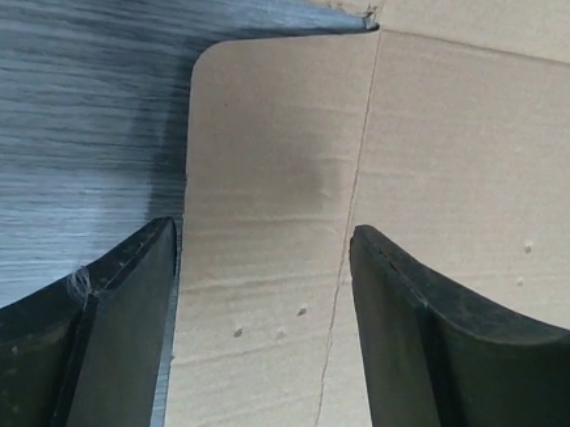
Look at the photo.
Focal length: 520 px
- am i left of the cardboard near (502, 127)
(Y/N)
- Y.
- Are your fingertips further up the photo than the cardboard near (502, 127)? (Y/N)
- N.
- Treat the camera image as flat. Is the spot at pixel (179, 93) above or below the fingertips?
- Above.
